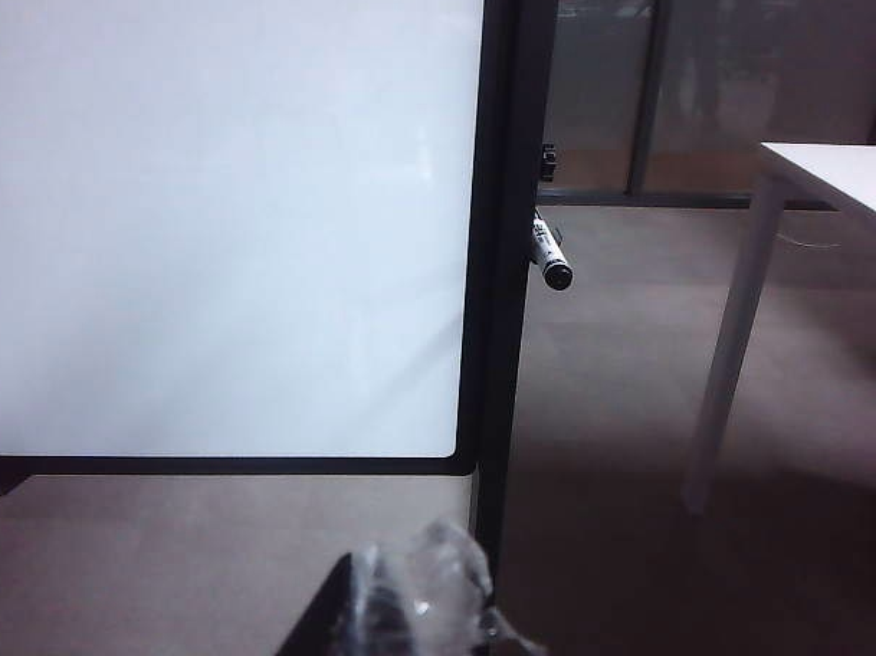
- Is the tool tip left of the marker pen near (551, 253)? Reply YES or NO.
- YES
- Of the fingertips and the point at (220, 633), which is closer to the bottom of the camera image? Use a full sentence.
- The point at (220, 633) is closer to the bottom edge than the fingertips.
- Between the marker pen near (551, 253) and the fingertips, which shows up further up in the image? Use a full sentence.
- In the image, the marker pen near (551, 253) appears further up.
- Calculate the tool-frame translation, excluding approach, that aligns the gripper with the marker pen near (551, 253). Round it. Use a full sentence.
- In the gripper's frame, pointing the fingers straight at the marker pen near (551, 253) calls for a shift of 3 inches to the right and 3 inches down.
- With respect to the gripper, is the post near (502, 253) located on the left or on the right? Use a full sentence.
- To grasp the post near (502, 253), the jaws have to slide right.
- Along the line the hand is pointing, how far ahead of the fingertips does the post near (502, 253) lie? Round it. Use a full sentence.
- Measured along the approach axis, the fingertips are short of the post near (502, 253) by 12 inches.
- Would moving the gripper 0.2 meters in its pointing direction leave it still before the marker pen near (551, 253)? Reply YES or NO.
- YES
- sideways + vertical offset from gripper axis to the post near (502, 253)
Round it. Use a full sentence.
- The alignment correction needed for the post near (502, 253) in the gripper's frame is 2 inches to the right and 4 inches down.
